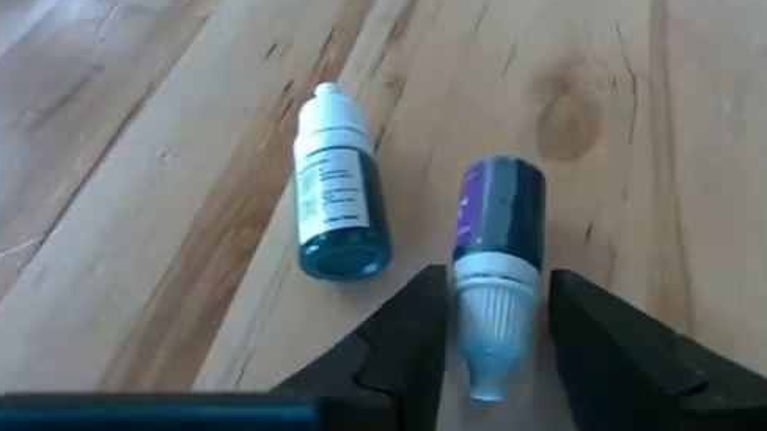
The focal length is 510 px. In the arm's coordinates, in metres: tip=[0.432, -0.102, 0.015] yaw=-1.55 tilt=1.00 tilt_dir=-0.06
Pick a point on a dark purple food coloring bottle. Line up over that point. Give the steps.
Dark purple food coloring bottle: pixel (500, 209)
Spot straight below the gripper: (507, 294)
Error right in the image ≈ -0.005 m
Error up in the image ≈ 0.010 m
Image right, in the arm's axes = (cos(yaw), sin(yaw)) = (cos(-1.55), sin(-1.55)) = (0.021, -1.000)
Image up, in the arm's axes = (-sin(yaw), cos(yaw)) = (1.000, 0.021)
Move = error right × image right + error up × image up = -0.005 × (0.021, -1.000) + 0.010 × (1.000, 0.021) = (0.010, 0.005) m
New position = tip + move = (0.432, -0.102) + (0.010, 0.005) = (0.442, -0.097) m
Length of the move = √(0.010² + 0.005²) = 0.011 m
Lined up already (within 0.02 m)? 0.011 < 0.02, so yes
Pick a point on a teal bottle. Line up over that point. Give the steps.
Teal bottle: pixel (338, 200)
Spot straight below the gripper: (507, 294)
Error right in the image ≈ -0.037 m
Error up in the image ≈ 0.013 m
Image right, in the arm's axes = (cos(yaw), sin(yaw)) = (cos(-1.55), sin(-1.55)) = (0.021, -1.000)
Image up, in the arm's axes = (-sin(yaw), cos(yaw)) = (1.000, 0.021)
Move = error right × image right + error up × image up = -0.037 × (0.021, -1.000) + 0.013 × (1.000, 0.021) = (0.012, 0.037) m
New position = tip + move = (0.432, -0.102) + (0.012, 0.037) = (0.444, -0.065) m
Length of the move = √(0.012² + 0.037²) = 0.039 m
Lined up already (within 0.02 m)? 0.039 ≥ 0.02, so no
